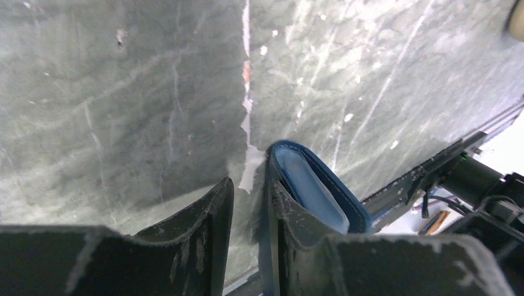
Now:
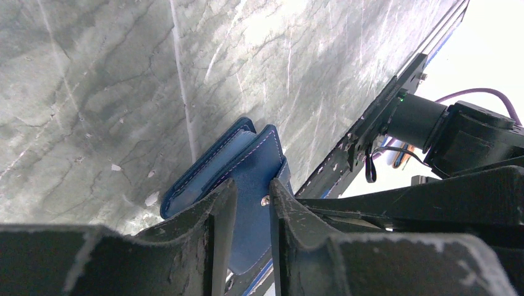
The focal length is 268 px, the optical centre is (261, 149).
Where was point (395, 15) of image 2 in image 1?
[486, 86]
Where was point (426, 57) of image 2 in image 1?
[485, 135]
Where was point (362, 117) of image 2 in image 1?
[432, 158]
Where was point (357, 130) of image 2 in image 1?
[426, 167]
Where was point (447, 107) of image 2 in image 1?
[503, 175]
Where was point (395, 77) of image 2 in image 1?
[462, 140]
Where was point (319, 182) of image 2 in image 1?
[387, 196]
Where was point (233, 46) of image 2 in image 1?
[428, 44]
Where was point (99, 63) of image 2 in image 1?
[397, 14]
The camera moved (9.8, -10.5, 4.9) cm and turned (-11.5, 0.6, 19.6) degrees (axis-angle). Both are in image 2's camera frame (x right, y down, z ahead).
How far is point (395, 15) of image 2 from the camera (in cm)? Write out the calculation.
In image 1: (486, 86)
Lens distortion: small
Corrected for the turn = (486, 86) rotated by (11.5, -0.6, -19.6) degrees = (457, -54)
Disparity in y = -54 - 15 = -69 px
Pixels from centre = -54 - 149 = -203 px
Depth = (focal length * move down - pixels from centre * move ahead) / disparity = (268 * (-10.5) - (-203) * 4.9) / (-69) = (-2814 - (-994.7)) / (-69) = -1819.3 / (-69) = 26.4 cm
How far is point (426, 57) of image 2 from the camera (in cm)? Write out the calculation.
In image 1: (485, 135)
Lens distortion: small
Corrected for the turn = (485, 135) rotated by (11.5, -0.6, -19.6) degrees = (466, 2)
Disparity in y = 2 - 57 = -55 px
Pixels from centre = 2 - 149 = -147 px
Depth = (focal length * move down - pixels from centre * move ahead) / disparity = (268 * (-10.5) - (-147) * 4.9) / (-55) = (-2814 - (-720.3)) / (-55) = -2093.7 / (-55) = 38.1 cm
